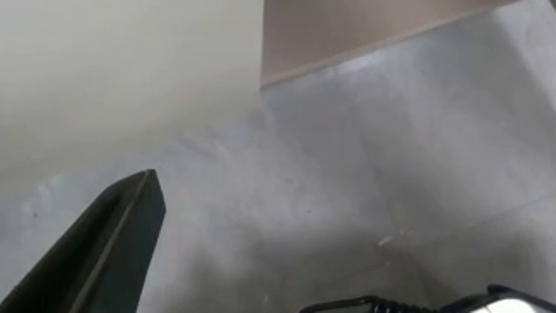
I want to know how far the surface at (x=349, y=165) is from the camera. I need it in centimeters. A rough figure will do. 71
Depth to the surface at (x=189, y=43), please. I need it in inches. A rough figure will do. 15
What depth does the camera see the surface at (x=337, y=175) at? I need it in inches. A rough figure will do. 28
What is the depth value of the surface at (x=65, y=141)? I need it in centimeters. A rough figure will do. 50
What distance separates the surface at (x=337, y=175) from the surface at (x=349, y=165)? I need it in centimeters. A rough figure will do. 2
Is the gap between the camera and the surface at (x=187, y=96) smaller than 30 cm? no
